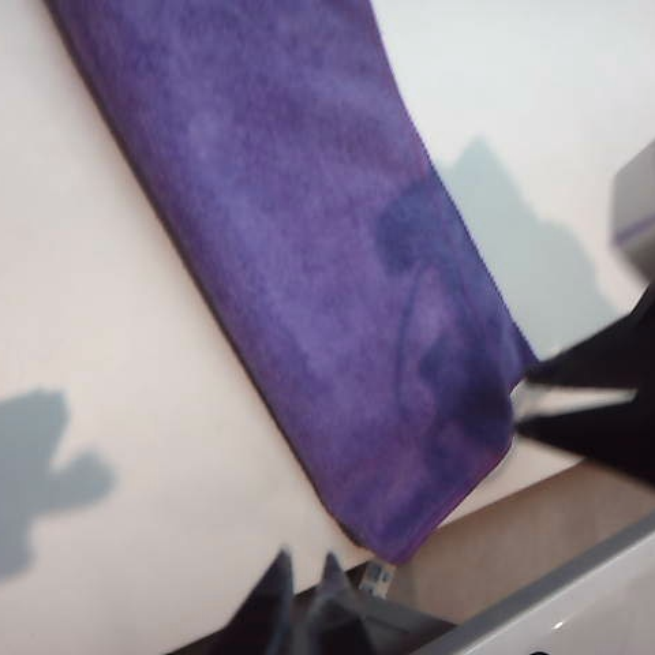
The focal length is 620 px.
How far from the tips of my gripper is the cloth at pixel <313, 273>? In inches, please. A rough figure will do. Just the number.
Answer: 8
